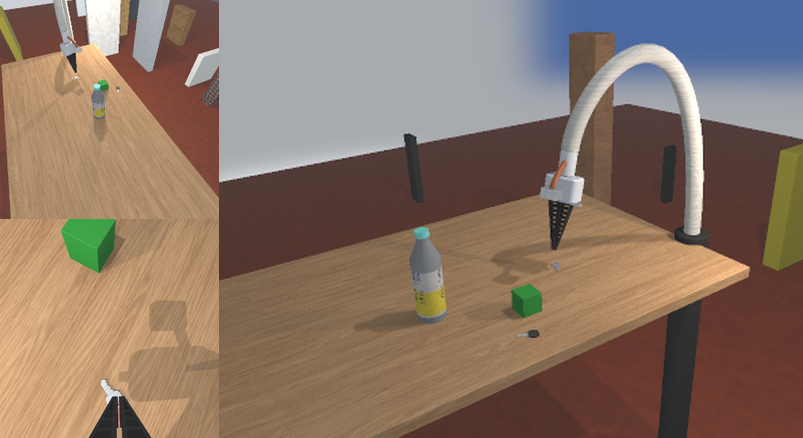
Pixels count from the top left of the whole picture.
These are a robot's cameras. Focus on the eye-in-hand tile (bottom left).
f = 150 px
**Which horizontal and vertical shift centers the end effector on the block, in m?**
Move 0.033 metres to the left and 0.177 metres up.

**How far should you strafe to line up with the key near x=109, y=391, in m?**
0.011 metres to the left or so.

**What is the projected distance from the fingertips to the key near x=109, y=391 along the approach direction, in m?**
Something like 0.046 metres.

**Still short of the block after the jaws advance 0.058 metres straight ahead? Write 1 for yes and 0 for no.**
0

